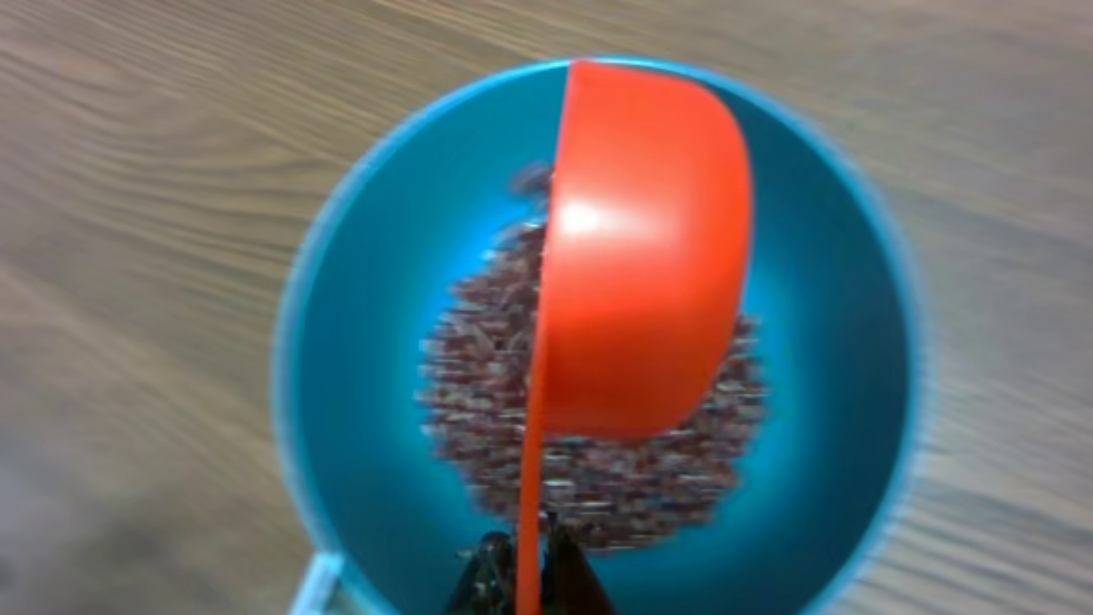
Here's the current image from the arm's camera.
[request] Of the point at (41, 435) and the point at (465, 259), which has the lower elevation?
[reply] The point at (41, 435).
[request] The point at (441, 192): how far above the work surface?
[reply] 8 centimetres.
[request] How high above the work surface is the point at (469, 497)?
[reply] 5 centimetres.
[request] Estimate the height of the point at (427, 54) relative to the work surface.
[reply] 0 centimetres.
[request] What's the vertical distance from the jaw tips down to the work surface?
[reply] 16 centimetres.
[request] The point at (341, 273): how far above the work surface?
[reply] 9 centimetres.
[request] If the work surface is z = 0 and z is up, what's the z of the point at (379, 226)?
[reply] 9 centimetres.
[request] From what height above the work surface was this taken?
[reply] 26 centimetres.
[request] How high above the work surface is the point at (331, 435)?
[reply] 9 centimetres.
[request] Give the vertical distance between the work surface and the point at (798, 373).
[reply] 5 centimetres.
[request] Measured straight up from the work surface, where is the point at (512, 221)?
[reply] 5 centimetres.
